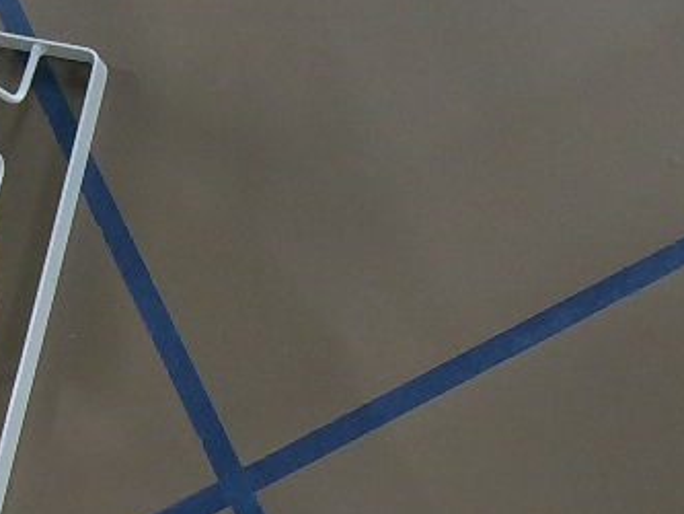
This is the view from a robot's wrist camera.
Please tell me the depth of pixel (x=315, y=453) as seen from the camera. I need it in centimeters.
35.8 cm.
I'm wondering how far pixel (x=600, y=1) is from pixel (x=229, y=204). I need it in centimeters.
17.1 cm.
How far into the scene is pixel (x=179, y=282), counting from the camera, in centimeters?
37.2 cm.
Give me the range from the camera to pixel (x=229, y=204). I need it in centimeters.
37.6 cm.
Can you tell how far pixel (x=214, y=103) is from the camera, in centimeters?
38.4 cm.
